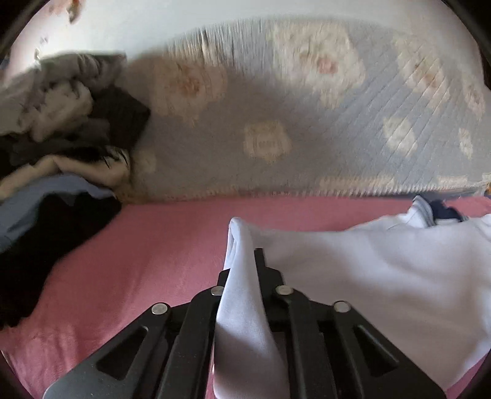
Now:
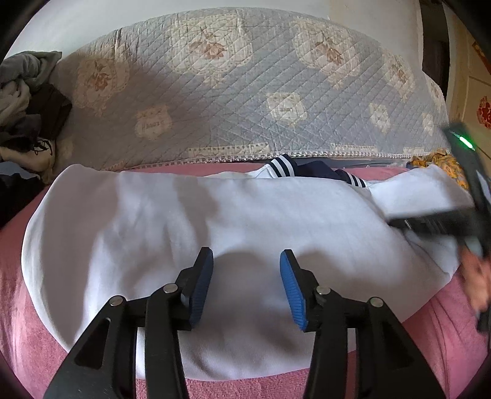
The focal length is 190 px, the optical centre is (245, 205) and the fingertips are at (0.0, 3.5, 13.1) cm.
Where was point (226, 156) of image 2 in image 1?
[357, 188]
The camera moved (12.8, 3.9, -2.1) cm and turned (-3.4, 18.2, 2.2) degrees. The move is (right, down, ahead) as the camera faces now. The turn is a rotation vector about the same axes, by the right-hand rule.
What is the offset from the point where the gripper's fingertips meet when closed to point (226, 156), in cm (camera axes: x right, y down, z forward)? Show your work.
Same point in image 1: (357, 188)
Lens distortion: too large to triangulate
Depth ≈ 34.5 cm
Right of the camera ≈ -3.6 cm
Down from the camera ≈ -9.2 cm
Offset = (right, down, depth) − fingertips = (-3.6, -9.2, 34.5) − (0.0, 3.5, 13.1) = (-3.6, -12.7, 21.4) cm
If I closed now, would that point be between the fingertips? no
